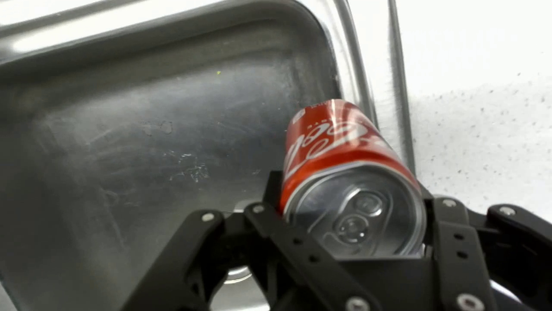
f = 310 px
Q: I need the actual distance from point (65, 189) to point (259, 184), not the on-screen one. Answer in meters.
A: 0.248 meters.
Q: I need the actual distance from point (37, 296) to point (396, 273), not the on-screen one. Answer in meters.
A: 0.416 meters.
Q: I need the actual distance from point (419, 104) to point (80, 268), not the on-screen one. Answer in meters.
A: 0.455 meters.
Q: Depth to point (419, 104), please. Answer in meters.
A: 0.254 meters.
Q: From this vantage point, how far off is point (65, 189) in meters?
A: 0.405 meters.
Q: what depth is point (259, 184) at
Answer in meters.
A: 0.415 meters.
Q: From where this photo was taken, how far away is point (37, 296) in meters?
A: 0.348 meters.
